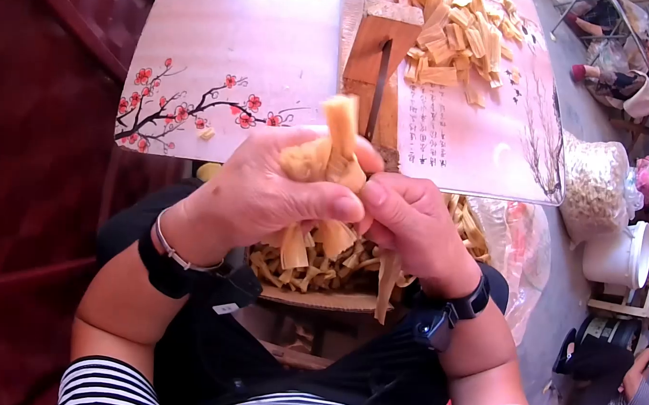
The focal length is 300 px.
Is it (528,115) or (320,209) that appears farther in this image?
(528,115)

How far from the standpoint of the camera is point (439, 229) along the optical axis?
0.209 meters

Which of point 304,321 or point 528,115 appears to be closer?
point 528,115

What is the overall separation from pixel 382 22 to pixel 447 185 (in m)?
0.195

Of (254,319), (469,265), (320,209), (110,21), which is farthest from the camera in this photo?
(254,319)

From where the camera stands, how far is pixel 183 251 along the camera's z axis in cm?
19.5

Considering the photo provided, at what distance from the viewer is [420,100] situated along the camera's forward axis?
30.2 centimetres

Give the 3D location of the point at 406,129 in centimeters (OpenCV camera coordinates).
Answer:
(8.7, -7.5, 29.7)

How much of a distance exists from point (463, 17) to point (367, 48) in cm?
18.3

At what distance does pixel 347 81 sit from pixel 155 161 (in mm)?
523

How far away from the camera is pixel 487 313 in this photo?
10.69 inches

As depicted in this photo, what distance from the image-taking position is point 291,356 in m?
0.475

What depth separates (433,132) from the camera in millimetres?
303

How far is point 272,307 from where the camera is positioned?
2.417 ft

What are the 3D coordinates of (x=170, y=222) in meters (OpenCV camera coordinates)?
(-0.114, 0.017, 0.197)

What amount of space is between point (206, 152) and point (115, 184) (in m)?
0.274

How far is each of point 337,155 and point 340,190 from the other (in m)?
0.027

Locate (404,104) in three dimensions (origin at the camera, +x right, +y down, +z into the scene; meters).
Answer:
(0.087, -0.104, 0.296)

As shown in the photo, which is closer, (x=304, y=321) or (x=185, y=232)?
(x=185, y=232)

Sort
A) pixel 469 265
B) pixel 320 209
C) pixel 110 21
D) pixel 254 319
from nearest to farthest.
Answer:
1. pixel 320 209
2. pixel 469 265
3. pixel 110 21
4. pixel 254 319

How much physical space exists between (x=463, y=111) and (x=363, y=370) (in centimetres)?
38.2

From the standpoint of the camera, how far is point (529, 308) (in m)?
0.570

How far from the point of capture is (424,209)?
0.697 feet
